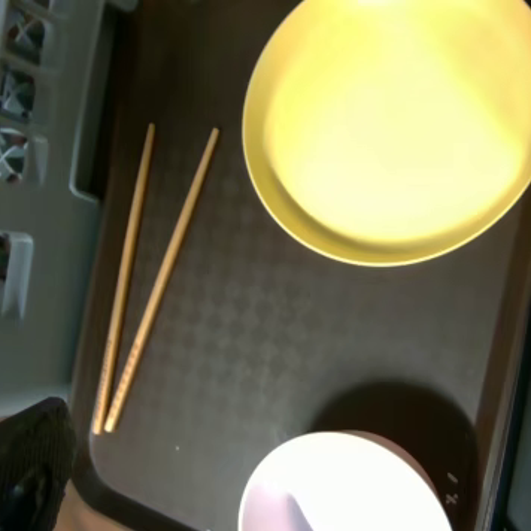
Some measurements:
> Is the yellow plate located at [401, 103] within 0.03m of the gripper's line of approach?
No
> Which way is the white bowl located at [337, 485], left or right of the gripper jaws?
To line up with the white bowl located at [337, 485], the gripper must shift right.
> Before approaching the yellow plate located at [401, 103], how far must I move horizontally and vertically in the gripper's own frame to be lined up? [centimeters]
To line the gripper up with the yellow plate located at [401, 103] in its own frame, it should move 5.8cm right and 3.8cm up.
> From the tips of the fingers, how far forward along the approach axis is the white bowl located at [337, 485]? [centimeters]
To be level with the white bowl located at [337, 485], the gripper must still advance 14.3cm.
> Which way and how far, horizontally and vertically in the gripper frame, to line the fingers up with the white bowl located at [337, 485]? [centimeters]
The in-plane displacement from the gripper axis to the white bowl located at [337, 485] amounts to 1.9cm right and 17.5cm down.
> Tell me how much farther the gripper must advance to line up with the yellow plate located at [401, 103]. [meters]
The approach-axis offset between the TCP and the yellow plate located at [401, 103] is 0.244m.
